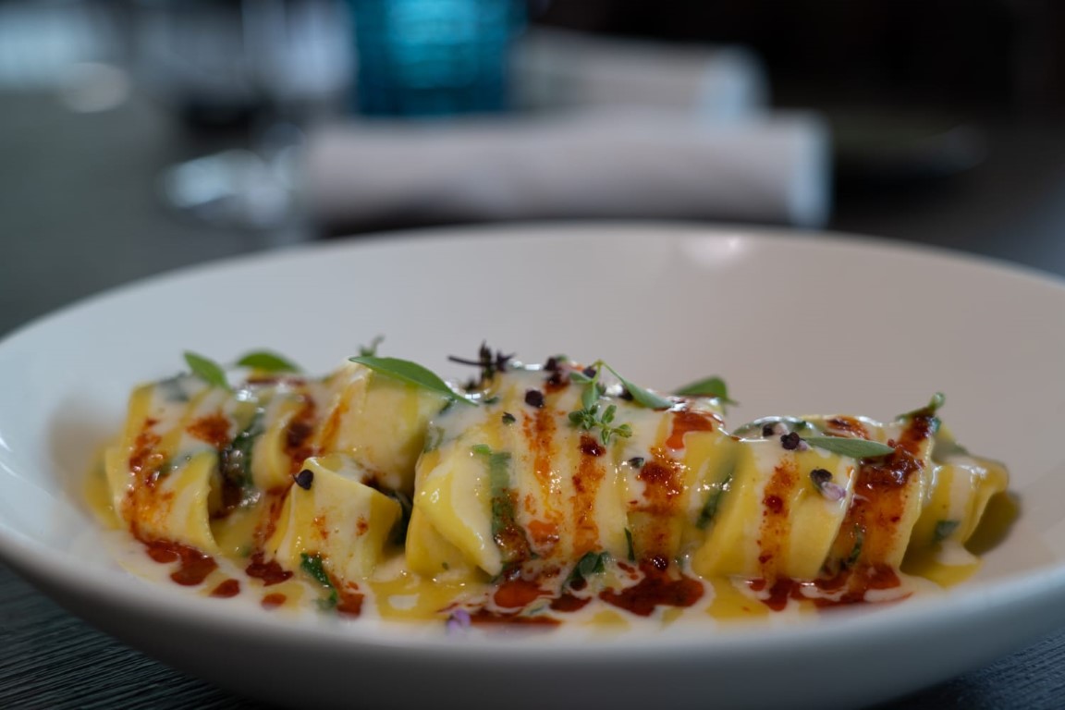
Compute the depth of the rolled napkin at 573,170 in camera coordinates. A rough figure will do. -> 66 centimetres
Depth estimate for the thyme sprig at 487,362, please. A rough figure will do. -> 37 centimetres
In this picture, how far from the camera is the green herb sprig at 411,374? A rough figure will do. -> 35 centimetres
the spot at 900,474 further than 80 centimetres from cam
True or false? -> False
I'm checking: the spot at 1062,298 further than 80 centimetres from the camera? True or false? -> False
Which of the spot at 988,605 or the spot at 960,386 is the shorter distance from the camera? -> The spot at 988,605
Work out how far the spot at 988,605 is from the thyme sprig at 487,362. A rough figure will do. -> 13 centimetres
